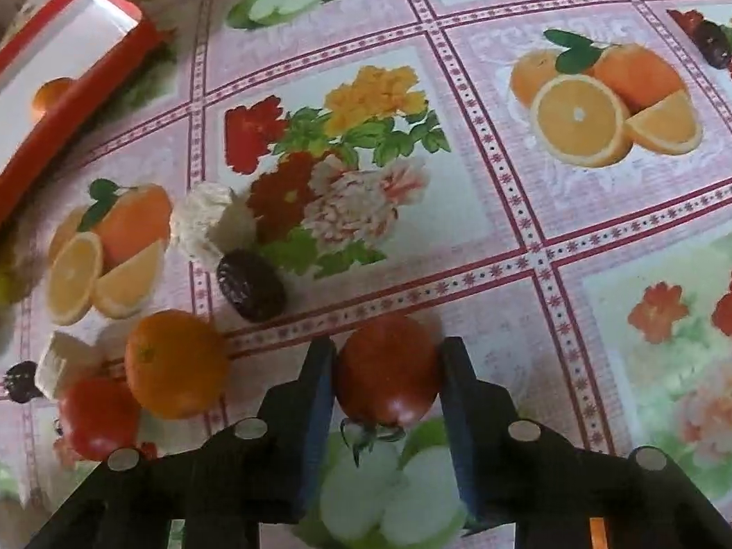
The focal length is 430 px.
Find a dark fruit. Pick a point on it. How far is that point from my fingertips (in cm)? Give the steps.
Where the fingertips would meet: at (385, 357), depth: about 12.9 cm
Dark fruit: at (252, 285), depth: about 13.2 cm
Forward = object depth - fingertip depth = 13.2 - 12.9 = 0.3 cm
Right of the fingertips: about -4.3 cm
Down from the fingertips: about -2.2 cm
Straight-line distance = sqrt(forward^2 + right^2 + down^2) = sqrt(0.3^2 + (-4.3)^2 + (-2.2)^2) = 4.8 cm
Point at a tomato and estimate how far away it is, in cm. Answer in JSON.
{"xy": [98, 411], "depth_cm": 11.5}
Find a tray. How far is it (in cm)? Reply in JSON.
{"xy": [90, 35], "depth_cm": 24.9}
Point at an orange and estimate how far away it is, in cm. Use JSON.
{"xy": [175, 360], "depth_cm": 11.4}
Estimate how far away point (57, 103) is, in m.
0.170
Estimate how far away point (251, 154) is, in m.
0.171
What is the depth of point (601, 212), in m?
0.137
